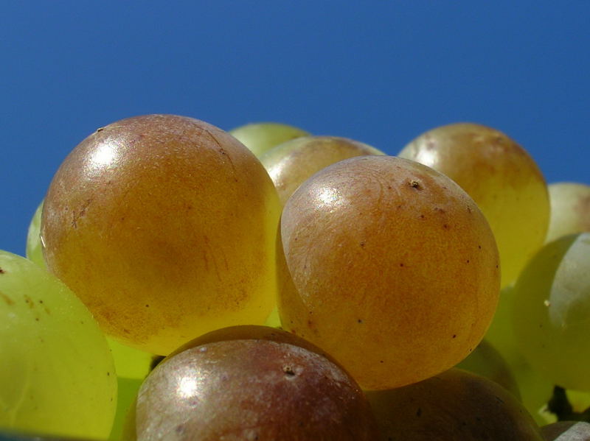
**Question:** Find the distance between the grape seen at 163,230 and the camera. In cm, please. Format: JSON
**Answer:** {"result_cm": 6.6}

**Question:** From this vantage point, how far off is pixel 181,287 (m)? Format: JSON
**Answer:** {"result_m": 0.067}

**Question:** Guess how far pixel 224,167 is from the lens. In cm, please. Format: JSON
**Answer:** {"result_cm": 7.0}

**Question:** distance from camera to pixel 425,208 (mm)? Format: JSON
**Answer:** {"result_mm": 65}

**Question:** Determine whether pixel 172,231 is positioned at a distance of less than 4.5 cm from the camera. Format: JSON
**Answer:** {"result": false}

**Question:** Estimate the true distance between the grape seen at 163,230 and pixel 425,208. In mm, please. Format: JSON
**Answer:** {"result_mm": 17}

